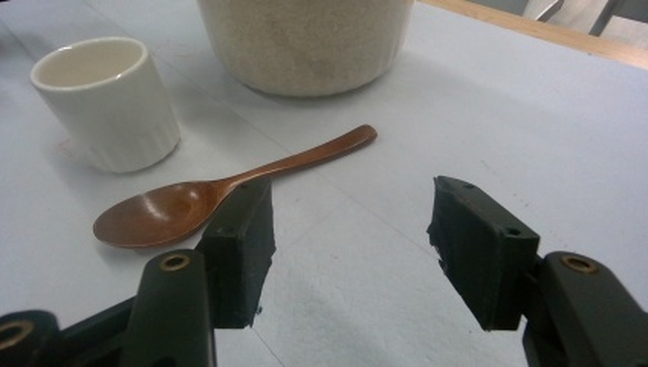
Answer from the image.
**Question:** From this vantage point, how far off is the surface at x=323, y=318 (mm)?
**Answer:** approx. 161 mm

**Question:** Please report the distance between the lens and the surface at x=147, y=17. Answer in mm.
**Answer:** approx. 402 mm

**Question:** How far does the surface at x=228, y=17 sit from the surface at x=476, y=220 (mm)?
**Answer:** approx. 217 mm

